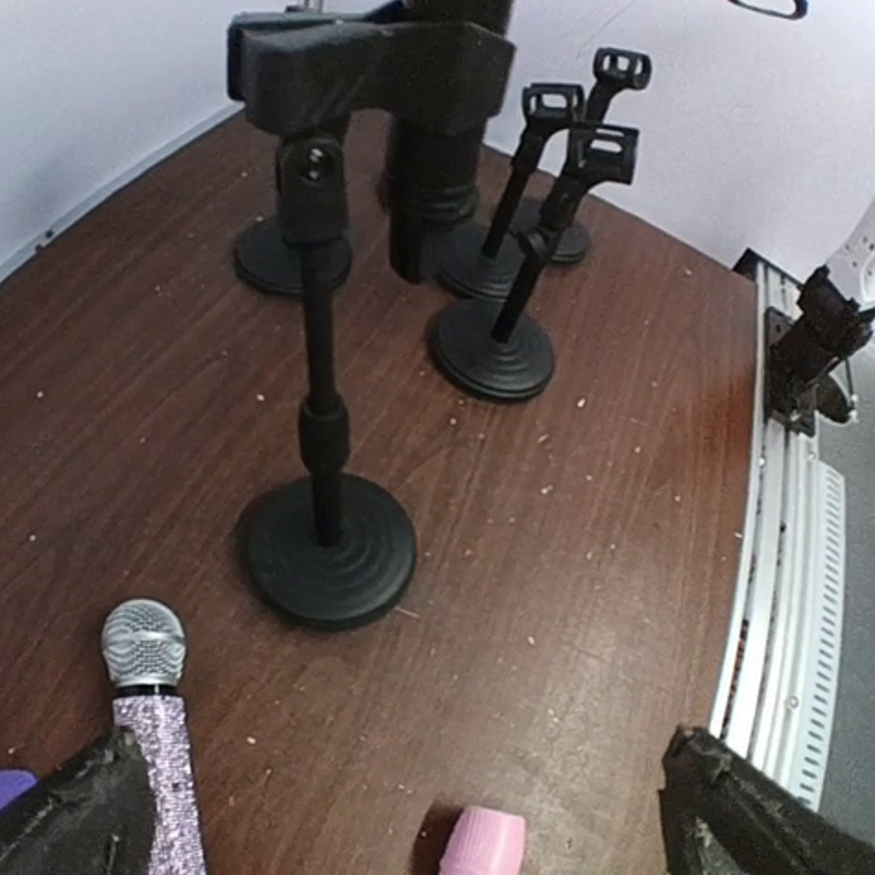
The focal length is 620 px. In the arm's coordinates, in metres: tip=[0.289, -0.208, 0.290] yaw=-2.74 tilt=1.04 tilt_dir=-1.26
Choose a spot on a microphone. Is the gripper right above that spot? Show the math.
Microphone: pixel (432, 172)
Spot straight below the gripper: (329, 810)
Gap right in the picture ≈ 0.007 m
Gap up in the picture ≈ 0.174 m
Picture right, in the arm's axes = (cos(yaw), sin(yaw)) = (cos(-2.74), sin(-2.74)) = (-0.920, -0.391)
Picture up, in the arm's axes = (-sin(yaw), cos(yaw)) = (0.391, -0.920)
Move = gap right * picture right + gap up * picture up = 0.007 * (-0.920, -0.391) + 0.174 * (0.391, -0.920) = (0.062, -0.163) m
Goal = tip + move = (0.289, -0.208) + (0.062, -0.163) = (0.351, -0.371) m
Distance to move = sqrt(0.062^2 + (-0.163)^2) = 0.174 m
Lined up (within 0.02 m)? 0.174 >= 0.02, so no
